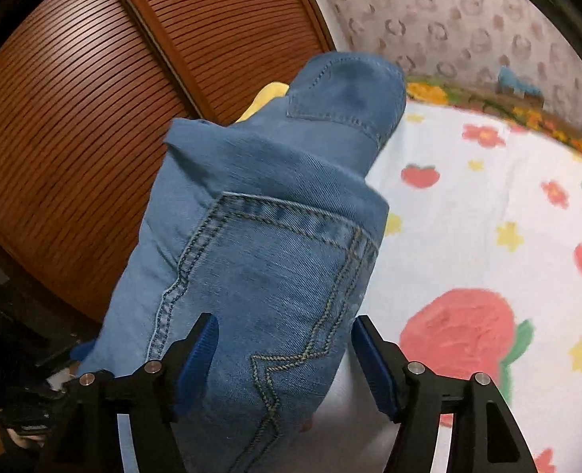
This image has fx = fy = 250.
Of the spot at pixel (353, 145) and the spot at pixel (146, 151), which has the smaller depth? The spot at pixel (353, 145)
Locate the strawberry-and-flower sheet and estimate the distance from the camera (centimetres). (485, 232), 13.9 centimeters
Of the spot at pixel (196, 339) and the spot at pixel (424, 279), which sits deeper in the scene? The spot at pixel (424, 279)
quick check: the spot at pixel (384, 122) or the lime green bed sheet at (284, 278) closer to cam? I can't spot any lime green bed sheet.
